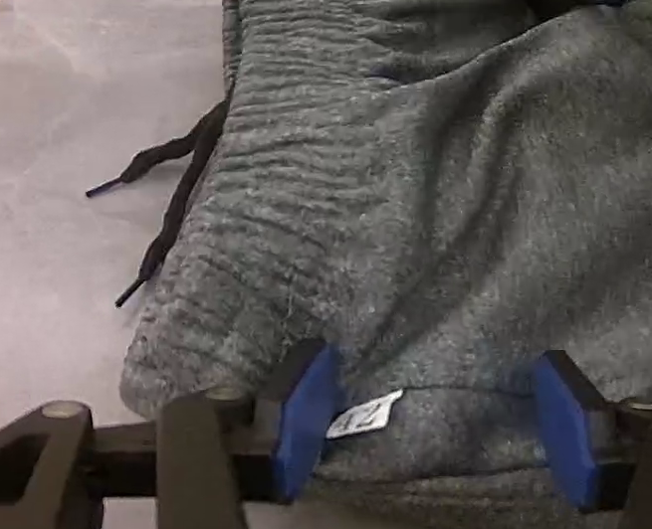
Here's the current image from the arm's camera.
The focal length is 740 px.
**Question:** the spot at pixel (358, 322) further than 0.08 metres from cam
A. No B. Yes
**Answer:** B

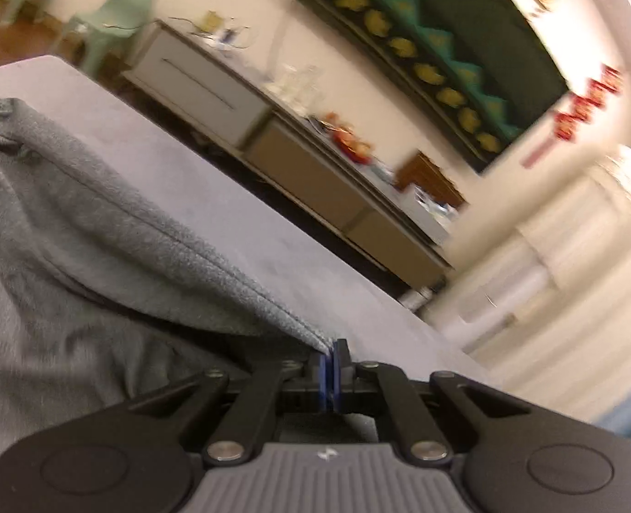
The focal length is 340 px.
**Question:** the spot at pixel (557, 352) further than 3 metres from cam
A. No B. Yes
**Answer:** A

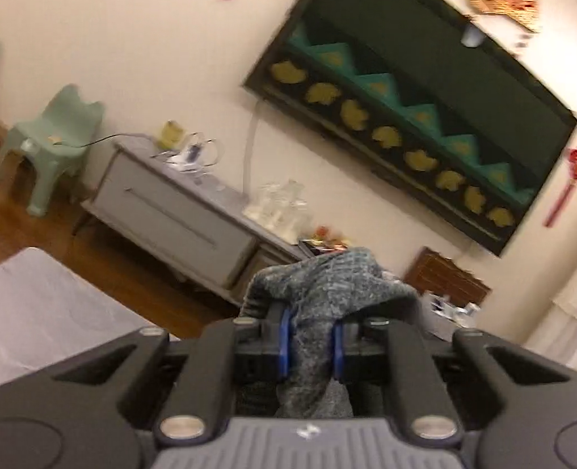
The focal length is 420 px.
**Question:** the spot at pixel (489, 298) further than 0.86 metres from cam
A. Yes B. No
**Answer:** A

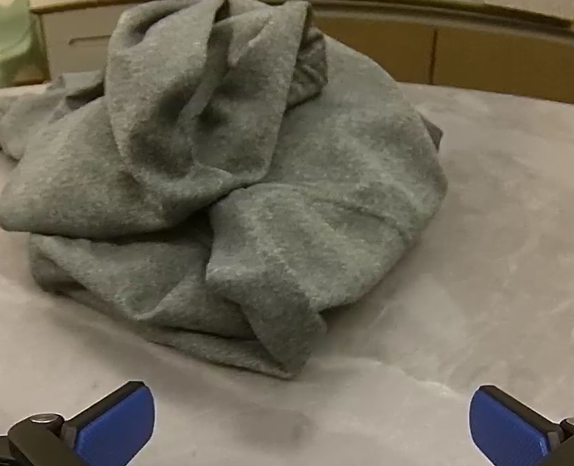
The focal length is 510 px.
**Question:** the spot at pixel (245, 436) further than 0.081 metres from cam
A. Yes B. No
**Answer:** A

